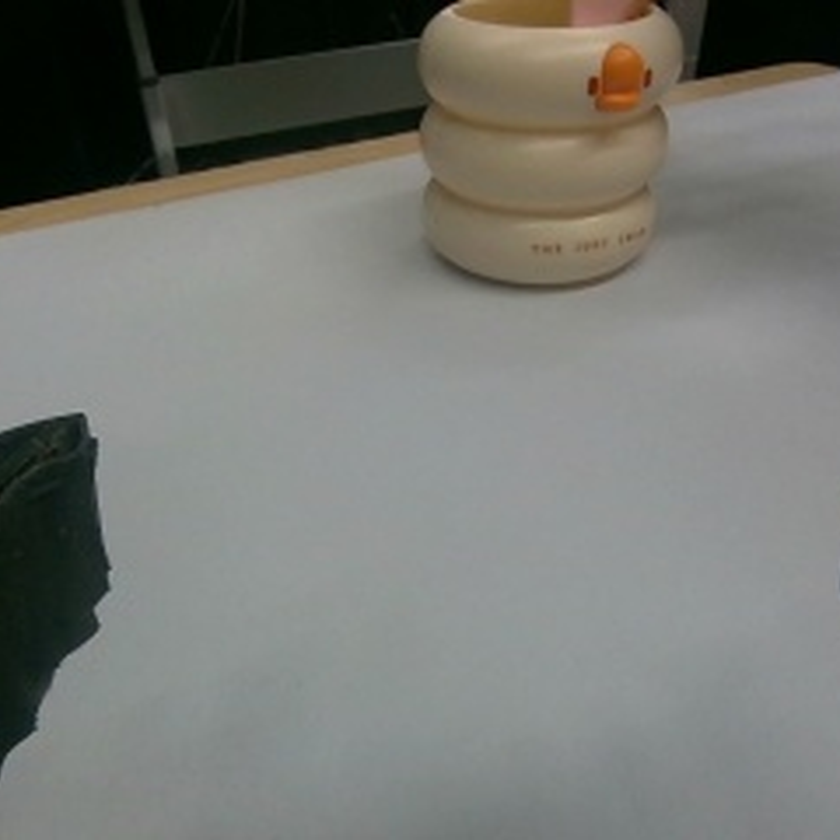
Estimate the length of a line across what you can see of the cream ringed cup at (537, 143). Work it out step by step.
True size ≈ 9.7 cm
Endpoints: (421, 143), (666, 143)
Apparent size = 666 - 421 = 245 px
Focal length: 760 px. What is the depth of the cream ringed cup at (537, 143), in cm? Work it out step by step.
Depth = focal length * true size / apparent size = 760 * 9.7 / 245 = 30.1 cm
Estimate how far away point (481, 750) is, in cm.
16.2
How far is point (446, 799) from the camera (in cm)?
15.4
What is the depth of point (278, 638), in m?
0.187
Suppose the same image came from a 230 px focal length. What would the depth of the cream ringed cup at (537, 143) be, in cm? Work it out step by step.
Depth = focal length * true size / apparent size = 230 * 9.7 / 245 = 9.1 cm
